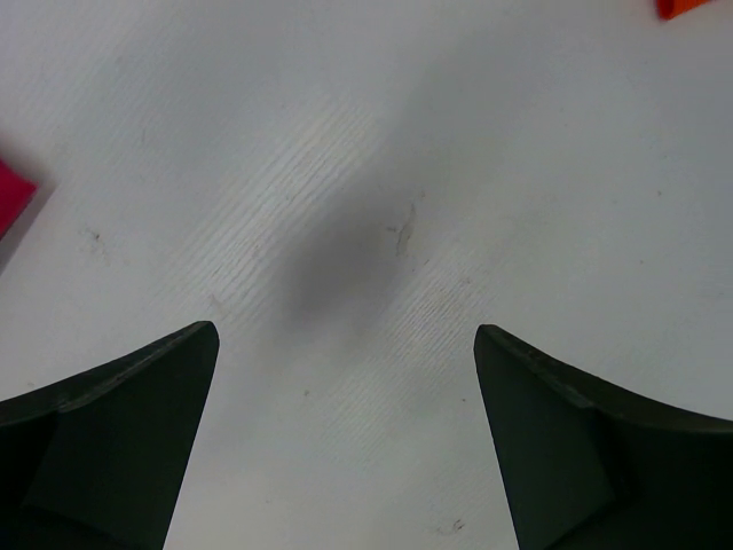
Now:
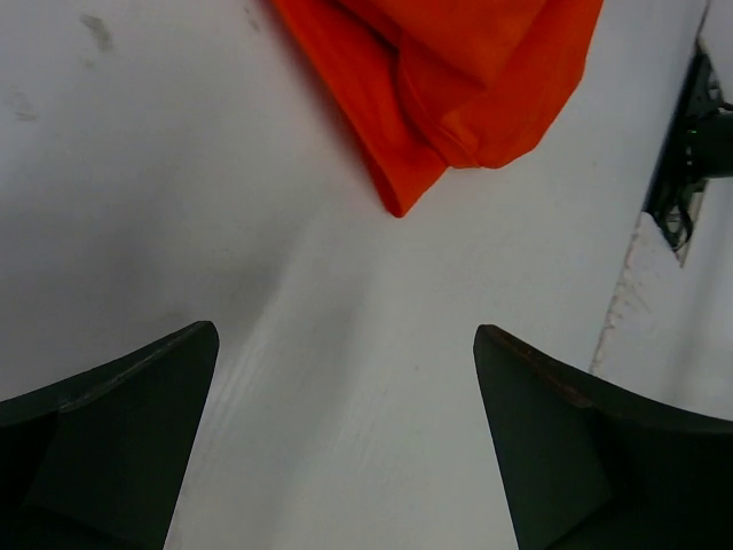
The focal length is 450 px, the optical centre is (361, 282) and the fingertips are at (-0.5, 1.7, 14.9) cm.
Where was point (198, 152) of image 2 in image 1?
out of view
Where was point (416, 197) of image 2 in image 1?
[698, 3]
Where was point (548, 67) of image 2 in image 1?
out of view
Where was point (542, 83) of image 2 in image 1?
out of view
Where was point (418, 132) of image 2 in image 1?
out of view
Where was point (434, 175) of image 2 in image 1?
out of view
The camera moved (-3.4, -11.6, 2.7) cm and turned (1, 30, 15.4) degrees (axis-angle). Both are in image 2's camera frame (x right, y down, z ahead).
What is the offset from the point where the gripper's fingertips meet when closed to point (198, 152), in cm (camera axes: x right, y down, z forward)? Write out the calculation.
In image 1: out of view, so can't triangulate
Estimated depth ≈ 18.0 cm
Right of the camera = (x - centre x) · depth / focal length = (198 - 361) · 18.0 / 450 = -6.5 cm
Down from the camera = (y - centre y) · depth / focal length = (152 - 282) · 18.0 / 450 = -5.2 cm
Offset = (right, down, depth) - fingertips = (-6.5, -5.2, 18.0) - (-0.5, 1.7, 14.9) = (-6.0, -6.9, 3.1) cm
Between the fingers? no
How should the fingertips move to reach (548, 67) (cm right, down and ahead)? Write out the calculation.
In image 1: out of view, so can't triangulate
Estimated depth ≈ 23.2 cm
Right of the camera = (x - centre x) · depth / focal length = (548 - 361) · 23.2 / 450 = 9.6 cm
Down from the camera = (y - centre y) · depth / focal length = (67 - 282) · 23.2 / 450 = -11.1 cm
Offset = (right, down, depth) - fingertips = (9.6, -11.1, 23.2) - (-0.5, 1.7, 14.9) = (10.1, -12.8, 8.3) cm
Between the fingers? no
